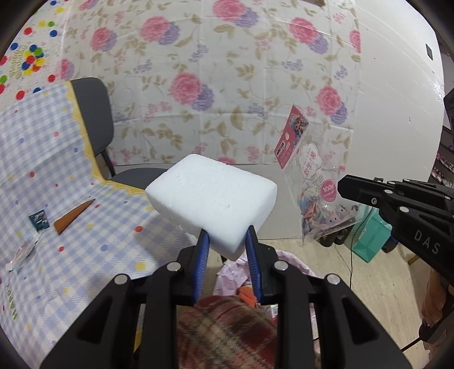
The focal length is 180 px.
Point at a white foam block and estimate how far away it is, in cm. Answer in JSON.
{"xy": [211, 200], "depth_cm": 13.3}
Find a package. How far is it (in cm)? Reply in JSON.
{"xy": [315, 181], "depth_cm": 16.1}
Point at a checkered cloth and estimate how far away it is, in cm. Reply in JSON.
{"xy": [94, 250], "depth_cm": 21.9}
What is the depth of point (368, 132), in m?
0.532
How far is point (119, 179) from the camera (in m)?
0.437
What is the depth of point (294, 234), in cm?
84.6
